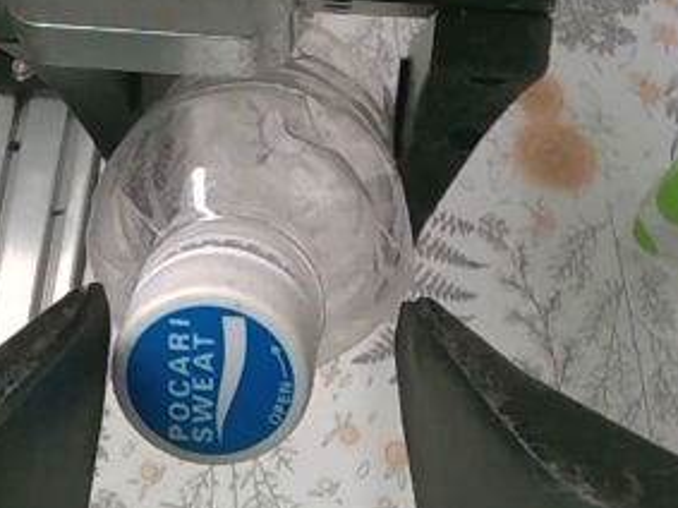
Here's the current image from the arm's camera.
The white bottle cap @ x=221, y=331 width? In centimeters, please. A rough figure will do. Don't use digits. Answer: three centimetres
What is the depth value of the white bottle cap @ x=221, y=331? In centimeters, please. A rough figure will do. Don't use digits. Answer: thirteen centimetres
